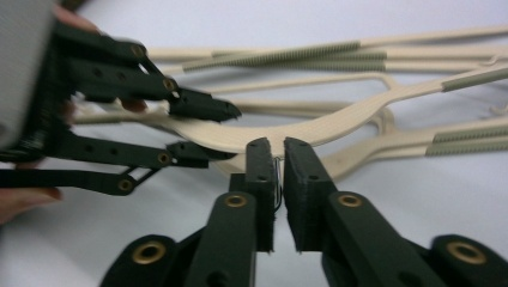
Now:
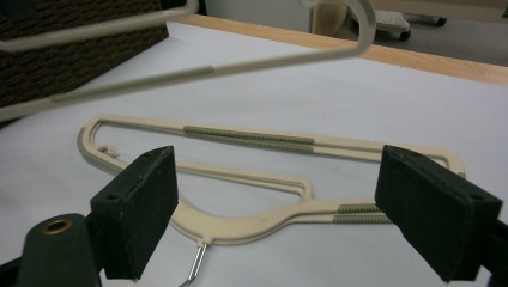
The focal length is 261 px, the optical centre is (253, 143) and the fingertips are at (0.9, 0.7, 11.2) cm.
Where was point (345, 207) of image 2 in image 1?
[443, 135]
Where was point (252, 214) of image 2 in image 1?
[323, 155]
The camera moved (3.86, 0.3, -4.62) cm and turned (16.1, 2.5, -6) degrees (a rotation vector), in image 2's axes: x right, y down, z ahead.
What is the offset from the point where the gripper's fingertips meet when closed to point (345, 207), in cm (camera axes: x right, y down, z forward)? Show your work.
Match in image 1: (443, 135)
Lens distortion: small
Corrected for the turn = (443, 135) rotated by (-16.1, -2.5, 6) degrees = (429, 229)
Disparity in x = 429 - 345 = 84 px
Pixels from centre = 429 - 253 = 176 px
Depth = (focal length · move right - pixels from centre · move ahead) / disparity = (261 · 3.86 - 176 · (-4.62)) / 84 = (1007.46 - (-813.12)) / 84 = 1820.58 / 84 = 21.7 cm
Right of the camera = (x - centre x) · depth / focal length = (345 - 253) · 21.7 / 261 = 7.6 cm
Down from the camera = (y - centre y) · depth / focal length = (207 - 143) · 21.7 / 261 = 5.3 cm
Offset = (right, down, depth) - fingertips = (7.6, 5.3, 21.7) - (0.9, 0.7, 11.2) = (6.7, 4.6, 10.5) cm
If I closed now, would that point be between the fingertips? no
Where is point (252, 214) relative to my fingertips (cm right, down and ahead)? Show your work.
Match in image 1: (323, 155)
Lens distortion: small
Corrected for the turn = (323, 155) rotated by (-16.1, -2.5, 6) degrees = (309, 238)
Disparity in x = 309 - 252 = 57 px
Pixels from centre = 309 - 253 = 56 px
Depth = (focal length · move right - pixels from centre · move ahead) / disparity = (261 · 3.86 - 56 · (-4.62)) / 57 = (1007.46 - (-258.72)) / 57 = 1266.18 / 57 = 22.2 cm
Right of the camera = (x - centre x) · depth / focal length = (252 - 253) · 22.2 / 261 = -0.1 cm
Down from the camera = (y - centre y) · depth / focal length = (214 - 143) · 22.2 / 261 = 6.0 cm
Offset = (right, down, depth) - fingertips = (-0.1, 6.0, 22.2) - (0.9, 0.7, 11.2) = (-1.0, 5.3, 11.0) cm
If I closed now, would that point be between the fingertips? no
